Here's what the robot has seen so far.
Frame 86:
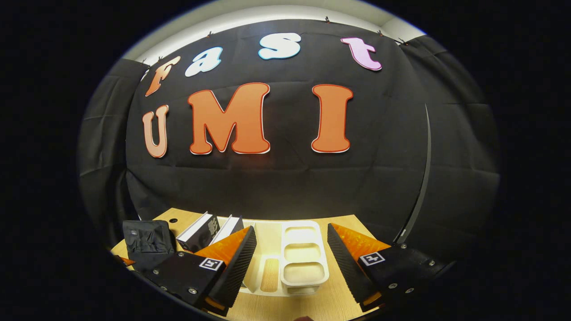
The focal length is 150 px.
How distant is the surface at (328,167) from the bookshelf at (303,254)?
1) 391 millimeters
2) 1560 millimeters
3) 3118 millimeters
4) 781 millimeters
1
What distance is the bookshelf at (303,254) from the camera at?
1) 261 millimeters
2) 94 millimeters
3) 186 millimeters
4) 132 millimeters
1
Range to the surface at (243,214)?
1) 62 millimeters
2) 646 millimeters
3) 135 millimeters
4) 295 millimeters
2
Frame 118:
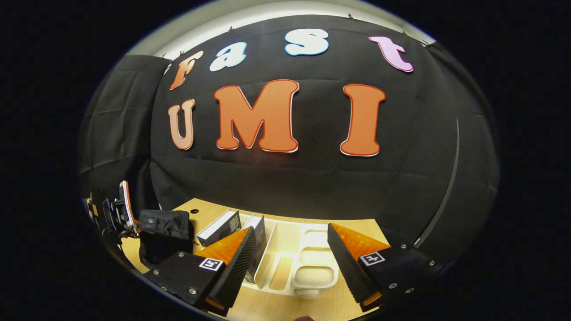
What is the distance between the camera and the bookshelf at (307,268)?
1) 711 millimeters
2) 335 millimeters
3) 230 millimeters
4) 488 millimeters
3
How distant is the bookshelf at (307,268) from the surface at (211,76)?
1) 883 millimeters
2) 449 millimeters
1
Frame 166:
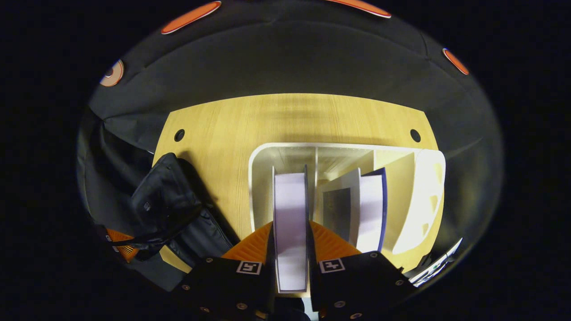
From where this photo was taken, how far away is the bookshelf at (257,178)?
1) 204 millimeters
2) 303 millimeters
1
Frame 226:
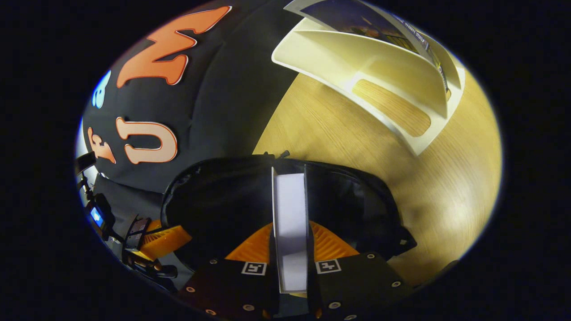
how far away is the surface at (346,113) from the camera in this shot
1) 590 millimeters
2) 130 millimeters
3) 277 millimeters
3
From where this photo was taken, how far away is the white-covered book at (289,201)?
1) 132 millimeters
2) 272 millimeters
1
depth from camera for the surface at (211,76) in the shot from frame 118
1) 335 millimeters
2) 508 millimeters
2
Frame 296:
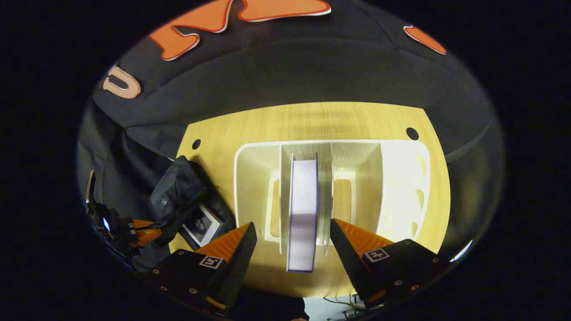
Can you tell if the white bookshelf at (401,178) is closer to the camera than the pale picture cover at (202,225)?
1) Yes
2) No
1
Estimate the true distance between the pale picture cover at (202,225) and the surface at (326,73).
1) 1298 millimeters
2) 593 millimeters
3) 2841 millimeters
2
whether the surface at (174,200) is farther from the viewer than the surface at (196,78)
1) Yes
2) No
1
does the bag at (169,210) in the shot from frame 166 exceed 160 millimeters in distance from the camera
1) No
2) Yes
2
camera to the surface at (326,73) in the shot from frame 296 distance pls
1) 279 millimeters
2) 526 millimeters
1
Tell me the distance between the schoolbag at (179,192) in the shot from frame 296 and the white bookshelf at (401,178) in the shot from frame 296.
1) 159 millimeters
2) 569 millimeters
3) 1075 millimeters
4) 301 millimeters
2
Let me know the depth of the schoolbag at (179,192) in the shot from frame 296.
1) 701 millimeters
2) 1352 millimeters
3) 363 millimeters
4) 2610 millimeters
3
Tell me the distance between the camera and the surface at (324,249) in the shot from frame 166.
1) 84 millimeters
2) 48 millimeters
1
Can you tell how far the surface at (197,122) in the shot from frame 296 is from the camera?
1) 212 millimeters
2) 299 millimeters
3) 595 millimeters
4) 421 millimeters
3
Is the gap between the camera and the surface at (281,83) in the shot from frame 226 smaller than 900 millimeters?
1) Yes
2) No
1
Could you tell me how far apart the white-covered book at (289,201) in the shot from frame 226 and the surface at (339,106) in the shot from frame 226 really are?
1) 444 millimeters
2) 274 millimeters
2
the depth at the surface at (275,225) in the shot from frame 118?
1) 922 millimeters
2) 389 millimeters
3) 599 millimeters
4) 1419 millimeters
2
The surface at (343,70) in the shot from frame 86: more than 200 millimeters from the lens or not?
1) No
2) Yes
2
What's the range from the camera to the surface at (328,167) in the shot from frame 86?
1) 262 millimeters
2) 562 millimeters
2
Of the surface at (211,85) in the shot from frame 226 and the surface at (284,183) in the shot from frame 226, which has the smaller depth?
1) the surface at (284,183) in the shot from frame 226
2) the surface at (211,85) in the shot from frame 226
1
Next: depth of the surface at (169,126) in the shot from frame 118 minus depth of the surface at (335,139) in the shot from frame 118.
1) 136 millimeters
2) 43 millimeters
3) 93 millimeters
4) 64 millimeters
1
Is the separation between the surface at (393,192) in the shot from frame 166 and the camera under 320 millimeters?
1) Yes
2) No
1
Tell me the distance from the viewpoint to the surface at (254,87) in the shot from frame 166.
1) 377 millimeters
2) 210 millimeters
1
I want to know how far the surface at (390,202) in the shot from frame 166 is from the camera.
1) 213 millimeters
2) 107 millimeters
1
